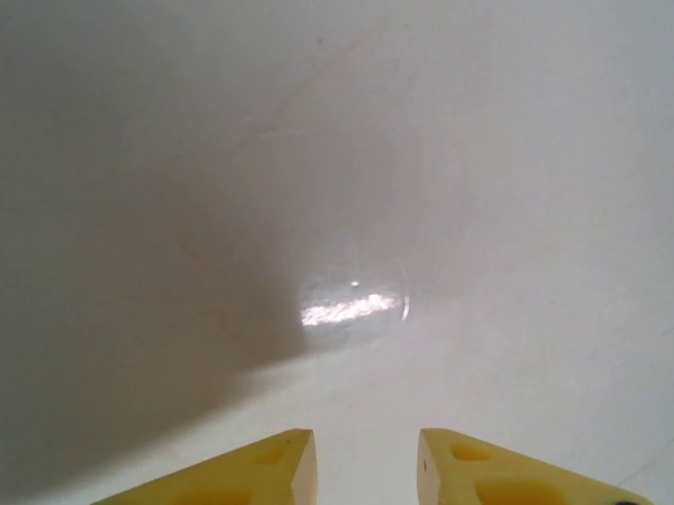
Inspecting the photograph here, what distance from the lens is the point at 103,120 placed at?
0.078m

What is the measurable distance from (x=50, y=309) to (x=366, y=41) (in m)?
0.070

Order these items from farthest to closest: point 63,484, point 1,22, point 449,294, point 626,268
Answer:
point 626,268
point 449,294
point 63,484
point 1,22

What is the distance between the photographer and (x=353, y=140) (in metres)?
0.098

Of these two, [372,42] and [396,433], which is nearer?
[372,42]

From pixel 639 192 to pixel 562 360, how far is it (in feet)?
0.179

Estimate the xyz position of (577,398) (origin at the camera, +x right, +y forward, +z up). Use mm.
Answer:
(79, 164, -48)

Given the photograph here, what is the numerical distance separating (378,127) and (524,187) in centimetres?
4.5

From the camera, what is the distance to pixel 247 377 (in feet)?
0.340

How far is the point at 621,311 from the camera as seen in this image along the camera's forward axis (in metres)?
0.159

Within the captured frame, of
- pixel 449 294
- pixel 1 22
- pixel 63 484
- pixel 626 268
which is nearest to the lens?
pixel 1 22

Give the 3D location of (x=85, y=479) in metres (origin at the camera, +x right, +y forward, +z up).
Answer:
(-0.046, 0.094, -0.042)

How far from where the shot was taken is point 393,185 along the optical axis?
0.347 ft

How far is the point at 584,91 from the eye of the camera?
0.122 meters

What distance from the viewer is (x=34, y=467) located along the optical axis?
0.089 metres

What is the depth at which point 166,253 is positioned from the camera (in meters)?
0.089

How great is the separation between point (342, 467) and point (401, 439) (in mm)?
17

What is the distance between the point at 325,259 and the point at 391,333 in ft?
0.087

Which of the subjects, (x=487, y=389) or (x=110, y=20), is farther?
(x=487, y=389)

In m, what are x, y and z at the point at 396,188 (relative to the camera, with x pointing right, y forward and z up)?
(0.012, 0.106, 0.013)

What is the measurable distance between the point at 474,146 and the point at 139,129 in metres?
0.069

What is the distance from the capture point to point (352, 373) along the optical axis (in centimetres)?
11.6

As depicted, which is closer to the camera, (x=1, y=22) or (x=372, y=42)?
(x=1, y=22)
